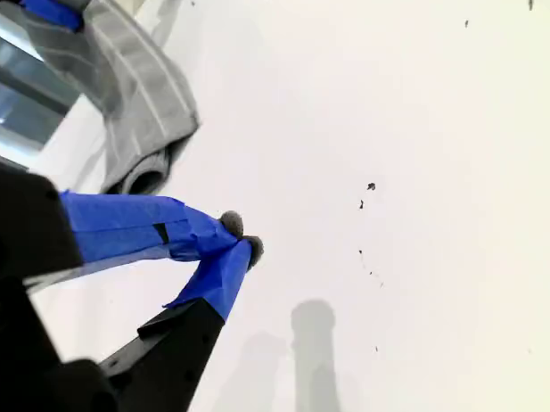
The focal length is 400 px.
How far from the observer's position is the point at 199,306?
0.318 ft

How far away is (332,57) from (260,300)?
149 mm

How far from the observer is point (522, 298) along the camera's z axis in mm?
121

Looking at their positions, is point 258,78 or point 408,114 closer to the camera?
point 408,114

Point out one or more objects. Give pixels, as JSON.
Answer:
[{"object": "towel", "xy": [137, 105]}]

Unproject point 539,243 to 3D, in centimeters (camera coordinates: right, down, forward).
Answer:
(8.1, 1.1, 12.4)

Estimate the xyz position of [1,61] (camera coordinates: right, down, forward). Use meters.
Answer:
(-1.398, -0.740, 2.051)

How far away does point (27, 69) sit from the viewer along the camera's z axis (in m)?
2.103

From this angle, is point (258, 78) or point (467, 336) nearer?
point (467, 336)

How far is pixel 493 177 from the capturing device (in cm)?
14.2

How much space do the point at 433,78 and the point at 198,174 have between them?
174 millimetres

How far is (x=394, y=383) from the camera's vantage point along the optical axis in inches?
5.39

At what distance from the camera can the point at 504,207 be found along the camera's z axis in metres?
0.135

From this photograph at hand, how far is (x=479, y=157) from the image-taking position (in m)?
0.149

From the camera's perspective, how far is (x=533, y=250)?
0.124 meters

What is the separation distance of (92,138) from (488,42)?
48.9 cm

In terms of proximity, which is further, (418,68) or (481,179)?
(418,68)

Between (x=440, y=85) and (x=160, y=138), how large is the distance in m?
0.235
